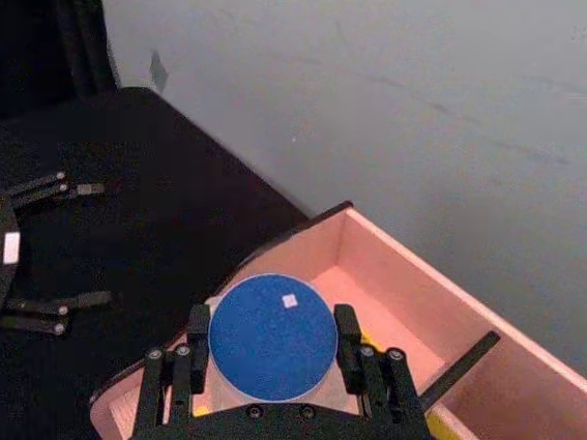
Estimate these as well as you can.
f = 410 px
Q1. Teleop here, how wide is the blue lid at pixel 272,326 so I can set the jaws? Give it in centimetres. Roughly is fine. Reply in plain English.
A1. The breadth of the blue lid at pixel 272,326 is about 5 cm.

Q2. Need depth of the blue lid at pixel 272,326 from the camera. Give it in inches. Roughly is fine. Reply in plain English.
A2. Measured from the camera, the blue lid at pixel 272,326 is 6 in away.

